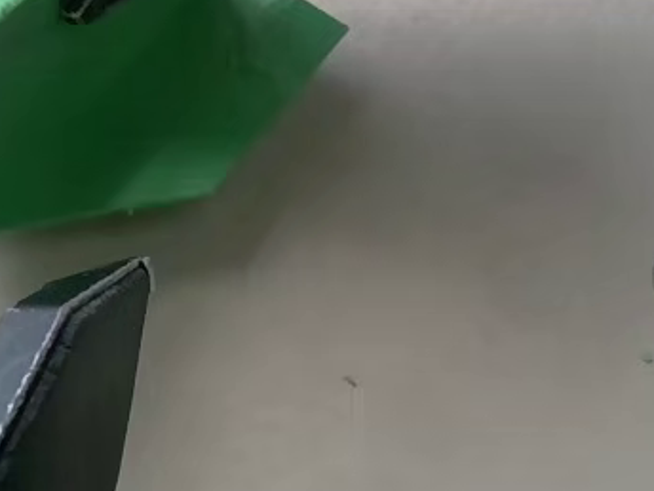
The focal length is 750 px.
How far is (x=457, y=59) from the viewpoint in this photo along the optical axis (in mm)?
224

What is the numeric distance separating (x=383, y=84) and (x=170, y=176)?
0.07 meters

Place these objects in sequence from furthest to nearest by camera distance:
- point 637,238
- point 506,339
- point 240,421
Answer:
point 637,238
point 506,339
point 240,421

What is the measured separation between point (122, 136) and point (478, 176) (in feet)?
0.30

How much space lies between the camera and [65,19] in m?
0.14

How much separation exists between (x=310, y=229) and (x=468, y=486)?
2.65 inches

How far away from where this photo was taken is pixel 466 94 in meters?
0.22

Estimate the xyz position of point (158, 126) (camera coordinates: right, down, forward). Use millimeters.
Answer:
(-40, -29, 181)

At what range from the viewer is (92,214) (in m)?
0.17

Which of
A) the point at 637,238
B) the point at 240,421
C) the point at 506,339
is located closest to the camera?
the point at 240,421

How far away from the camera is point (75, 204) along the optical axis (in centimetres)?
16.4

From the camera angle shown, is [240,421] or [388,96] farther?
[388,96]

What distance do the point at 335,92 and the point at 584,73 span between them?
0.272ft

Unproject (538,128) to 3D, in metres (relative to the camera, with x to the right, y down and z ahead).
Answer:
(0.061, -0.034, 0.213)

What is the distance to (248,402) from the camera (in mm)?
151

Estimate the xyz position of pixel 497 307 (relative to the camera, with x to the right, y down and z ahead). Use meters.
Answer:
(0.040, 0.014, 0.175)

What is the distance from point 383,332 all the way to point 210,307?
3.8 cm

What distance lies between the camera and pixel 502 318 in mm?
174

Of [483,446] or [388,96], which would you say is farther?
[388,96]

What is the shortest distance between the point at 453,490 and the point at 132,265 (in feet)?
0.27

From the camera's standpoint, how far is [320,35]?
211 mm

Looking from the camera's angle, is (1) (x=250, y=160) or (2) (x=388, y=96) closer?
(1) (x=250, y=160)

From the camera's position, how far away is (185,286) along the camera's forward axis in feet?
0.54
